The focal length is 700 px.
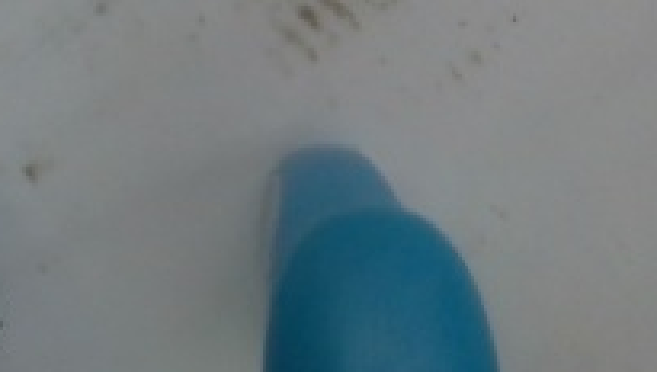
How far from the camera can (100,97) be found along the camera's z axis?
285 mm

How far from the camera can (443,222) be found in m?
0.311

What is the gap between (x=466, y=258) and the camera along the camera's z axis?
315 millimetres

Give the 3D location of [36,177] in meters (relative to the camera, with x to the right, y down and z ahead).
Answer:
(-0.125, -0.004, 0.288)

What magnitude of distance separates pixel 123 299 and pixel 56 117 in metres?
0.085

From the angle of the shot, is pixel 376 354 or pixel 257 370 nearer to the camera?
pixel 376 354

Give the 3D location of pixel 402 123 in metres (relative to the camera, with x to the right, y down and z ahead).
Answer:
(0.031, -0.027, 0.302)

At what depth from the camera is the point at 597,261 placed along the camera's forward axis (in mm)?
321

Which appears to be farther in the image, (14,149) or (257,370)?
(257,370)

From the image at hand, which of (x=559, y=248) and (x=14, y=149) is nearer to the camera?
(x=14, y=149)

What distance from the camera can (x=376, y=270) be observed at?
0.150 meters

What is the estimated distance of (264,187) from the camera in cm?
30.0

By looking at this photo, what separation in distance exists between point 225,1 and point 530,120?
139 millimetres

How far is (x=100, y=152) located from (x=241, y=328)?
3.91 inches

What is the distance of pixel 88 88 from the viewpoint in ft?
0.932

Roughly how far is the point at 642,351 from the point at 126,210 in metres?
0.241

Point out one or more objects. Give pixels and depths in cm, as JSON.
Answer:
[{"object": "blue bottle", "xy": [379, 354], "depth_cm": 13.9}]

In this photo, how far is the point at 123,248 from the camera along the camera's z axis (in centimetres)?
29.7
